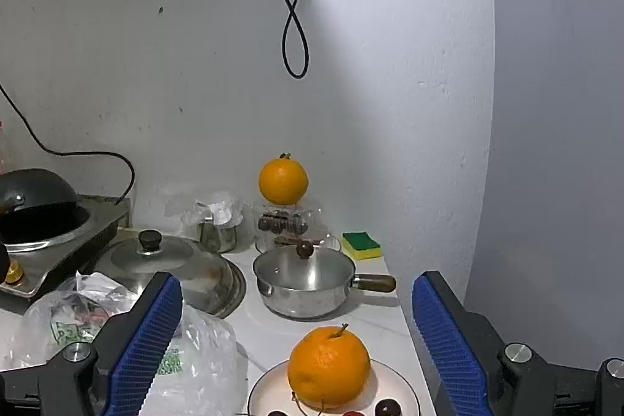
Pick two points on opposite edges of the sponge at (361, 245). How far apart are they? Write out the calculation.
Real size ≈ 8.3 cm
Opposite edges: (342, 245), (380, 245)
Apparent size = 380 - 342 = 38 px
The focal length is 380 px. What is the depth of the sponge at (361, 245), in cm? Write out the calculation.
Depth = focal length × real size / apparent size = 380 × 8.3 / 38 = 83.0 cm
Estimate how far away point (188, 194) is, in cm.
88.7
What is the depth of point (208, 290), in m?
0.60
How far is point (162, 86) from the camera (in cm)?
83.6
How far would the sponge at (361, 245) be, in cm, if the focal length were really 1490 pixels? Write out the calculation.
Depth = focal length × real size / apparent size = 1490 × 8.3 / 38 = 325.4 cm
